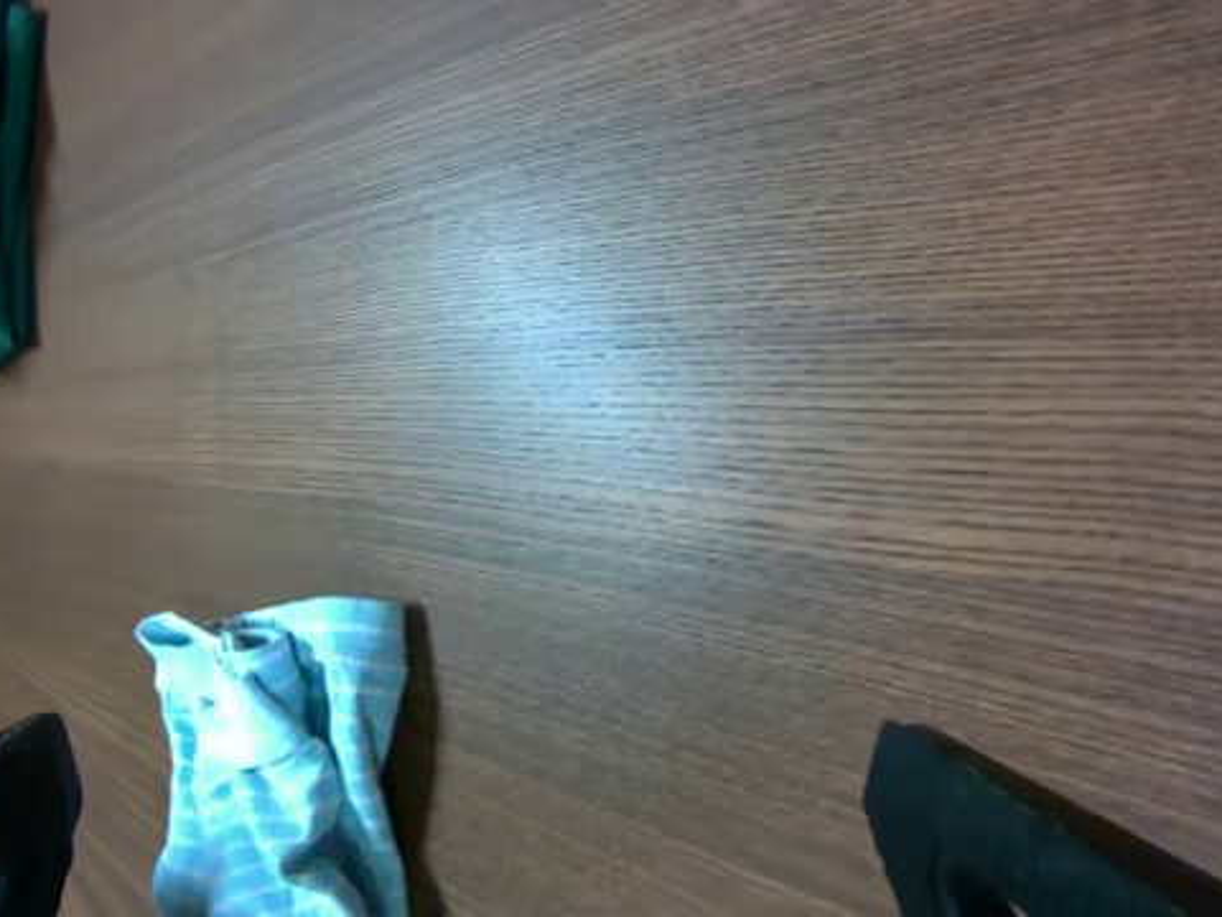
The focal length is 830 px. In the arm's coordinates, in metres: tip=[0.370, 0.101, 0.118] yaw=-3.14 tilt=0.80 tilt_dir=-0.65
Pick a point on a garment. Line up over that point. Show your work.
Garment: pixel (281, 683)
Spot straight below the gripper: (837, 615)
Gap right in the image ≈ -0.186 m
Gap up in the image ≈ -0.044 m
Image right, in the arm's axes = (cos(yaw), sin(yaw)) = (cos(-3.14), sin(-3.14)) = (-1.000, -0.002)
Image up, in the arm's axes = (-sin(yaw), cos(yaw)) = (0.002, -1.000)
Move = gap right × image right + gap up × image up = -0.186 × (-1.000, -0.002) + (-0.044) × (0.002, -1.000) = (0.186, 0.044) m
Target = tip + move = (0.370, 0.101) + (0.186, 0.044) = (0.556, 0.145) m
Length of the move = √(0.186² + 0.044²) = 0.191 m
Lined up before moving (within 0.02 m)? 0.191 ≥ 0.02, so no
